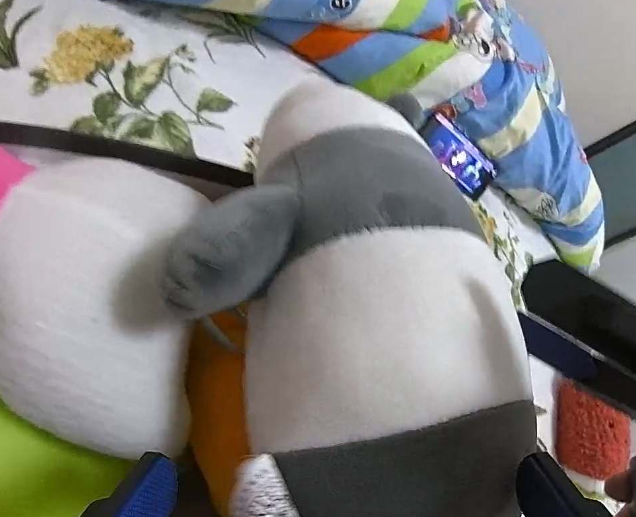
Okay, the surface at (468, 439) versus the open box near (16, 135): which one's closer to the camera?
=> the surface at (468, 439)
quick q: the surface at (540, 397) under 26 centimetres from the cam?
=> Nope
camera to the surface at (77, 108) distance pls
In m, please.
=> Roughly 0.316 metres.
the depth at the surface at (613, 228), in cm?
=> It's 184.2 centimetres away.
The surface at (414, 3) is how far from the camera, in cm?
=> The surface at (414, 3) sits about 50.0 centimetres away.
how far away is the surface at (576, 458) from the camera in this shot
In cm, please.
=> I'd say 45.4 centimetres.
